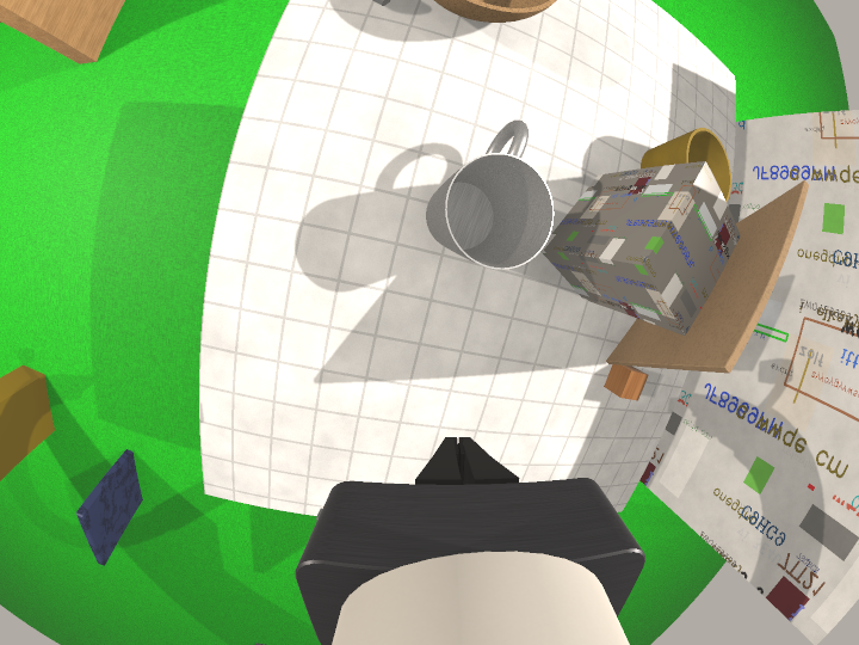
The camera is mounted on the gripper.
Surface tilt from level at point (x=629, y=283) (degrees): 90
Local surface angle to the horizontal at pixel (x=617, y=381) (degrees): 90
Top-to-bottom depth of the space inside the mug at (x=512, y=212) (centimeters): 8.6
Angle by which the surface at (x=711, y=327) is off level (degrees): 60
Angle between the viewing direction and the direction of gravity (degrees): 19
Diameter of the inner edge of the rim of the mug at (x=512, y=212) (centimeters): 6.9
